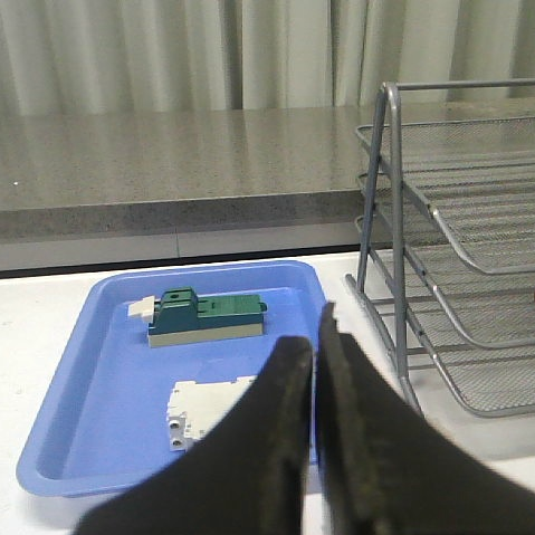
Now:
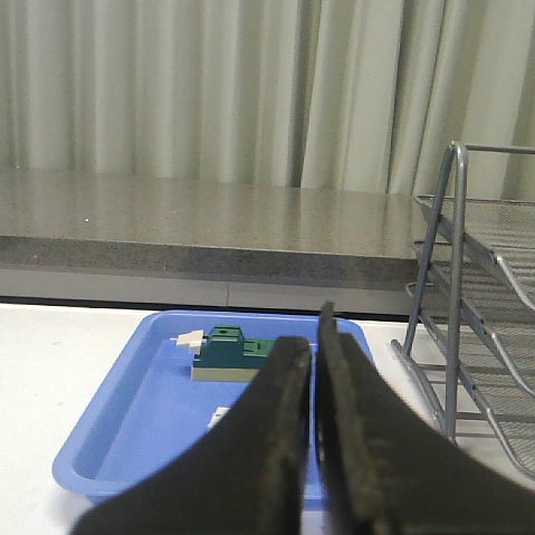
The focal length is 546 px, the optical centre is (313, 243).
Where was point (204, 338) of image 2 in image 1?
[157, 304]
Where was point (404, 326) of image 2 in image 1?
[356, 258]
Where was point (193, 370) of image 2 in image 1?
[150, 337]
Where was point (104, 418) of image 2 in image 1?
[63, 407]
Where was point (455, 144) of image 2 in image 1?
[386, 86]
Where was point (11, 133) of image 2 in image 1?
out of view
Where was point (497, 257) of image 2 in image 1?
[433, 212]
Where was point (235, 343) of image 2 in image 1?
[187, 307]
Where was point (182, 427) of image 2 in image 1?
[145, 400]
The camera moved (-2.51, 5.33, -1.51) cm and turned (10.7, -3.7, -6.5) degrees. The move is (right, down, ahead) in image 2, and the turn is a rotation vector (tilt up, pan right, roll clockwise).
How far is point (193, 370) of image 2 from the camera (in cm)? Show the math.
Match in image 1: (150, 337)
Lens distortion: small
Corrected for the turn = (150, 337) rotated by (-10.7, 3.7, 6.5) degrees = (165, 426)
Disparity in y = 426 − 370 = 56 px
Pixels from centre = 426 − 243 = 183 px
Depth = (focal length × move down − pixels from centre × move ahead) ÷ disparity = (546 × 5.33 − 183 × (-1.51)) ÷ 56 = (2910.18 − (-276.33)) ÷ 56 = 3186.51 ÷ 56 = 56.9 cm
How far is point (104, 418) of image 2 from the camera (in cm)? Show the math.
Match in image 1: (63, 407)
Lens distortion: small
Corrected for the turn = (63, 407) rotated by (-10.7, 3.7, 6.5) degrees = (65, 489)
Disparity in y = 489 − 418 = 71 px
Pixels from centre = 489 − 243 = 246 px
Depth = (focal length × move down − pixels from centre × move ahead) ÷ disparity = (546 × 5.33 − 246 × (-1.51)) ÷ 71 = (2910.18 − (-371.46)) ÷ 71 = 3281.64 ÷ 71 = 46.2 cm
